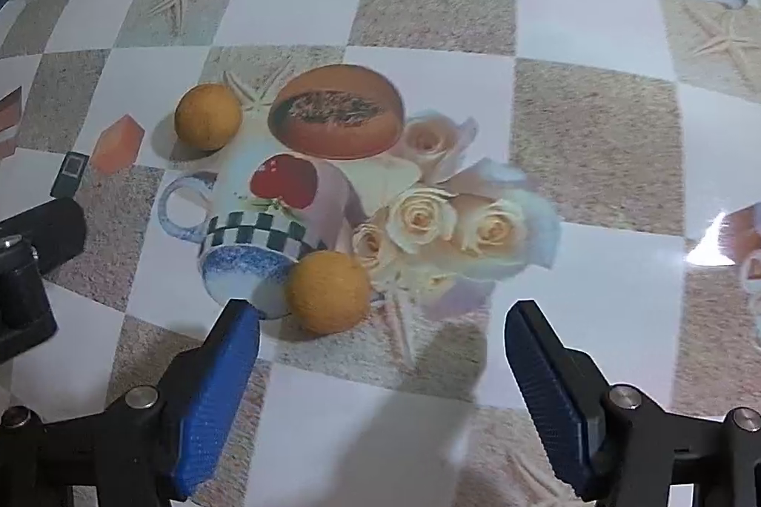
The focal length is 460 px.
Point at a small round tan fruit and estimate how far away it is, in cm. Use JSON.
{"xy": [204, 114], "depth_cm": 15.5}
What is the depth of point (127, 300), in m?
0.156
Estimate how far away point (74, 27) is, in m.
0.217
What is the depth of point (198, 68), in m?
0.188
